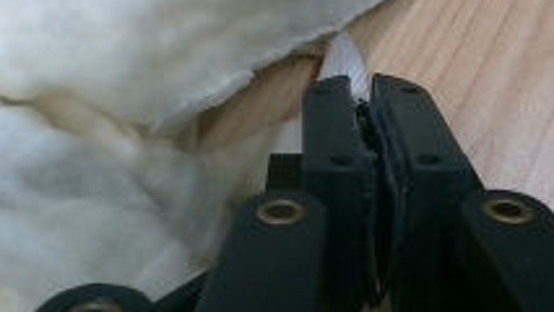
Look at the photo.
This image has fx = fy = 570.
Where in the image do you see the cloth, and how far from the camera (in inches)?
(27,16), 3.9 inches

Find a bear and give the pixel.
Bear not found

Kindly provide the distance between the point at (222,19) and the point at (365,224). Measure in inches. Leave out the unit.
1.8

